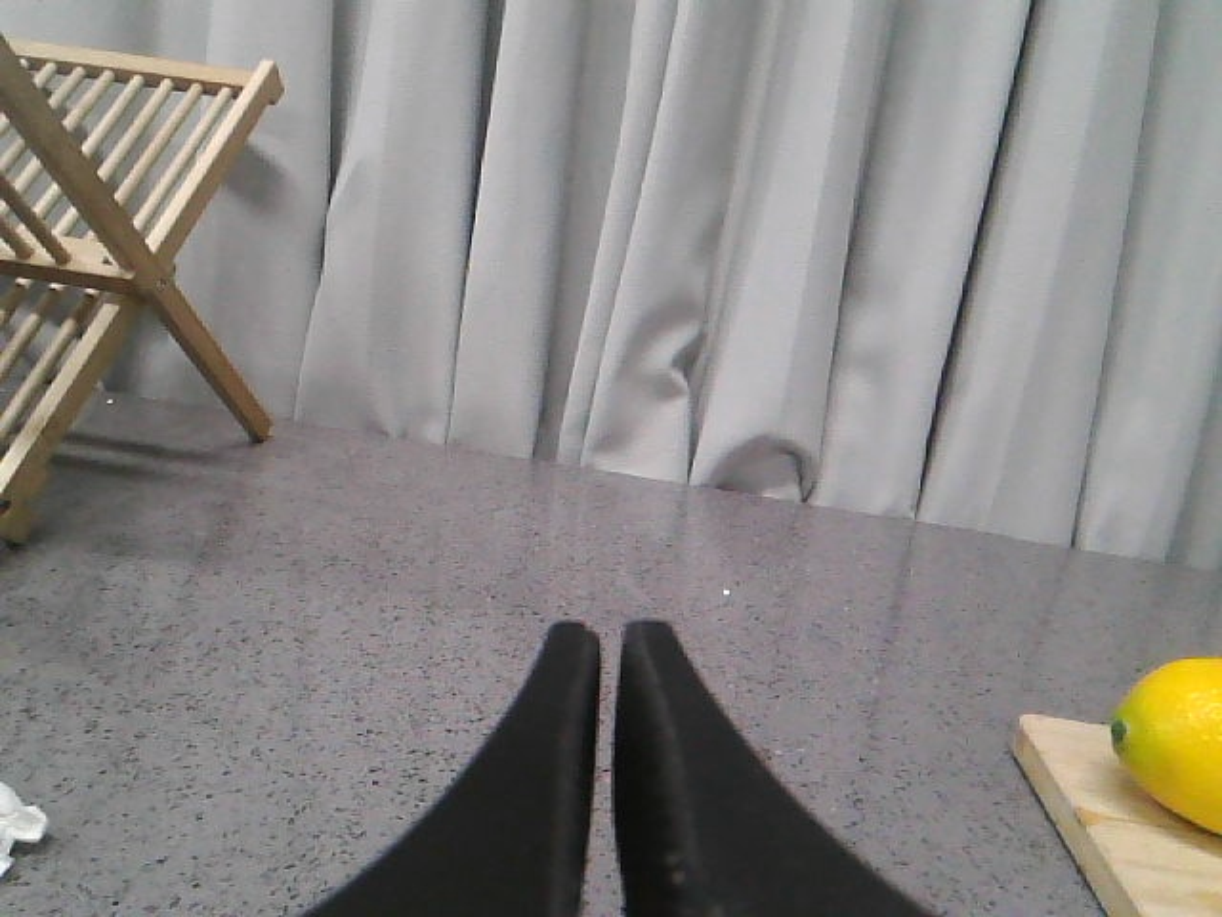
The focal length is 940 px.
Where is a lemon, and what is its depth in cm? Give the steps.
Position in the image: (1169, 721)
Endpoints: (1166, 665), (1166, 805)
Apparent size = 805 − 665 = 140 px
True size ≈ 5.0 cm
Distance from the camera = focal length × true size / apparent size = 940 × 5.0 / 140 = 33.6 cm
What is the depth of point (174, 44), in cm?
71.9
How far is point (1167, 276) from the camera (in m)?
0.692
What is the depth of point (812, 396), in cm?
72.3
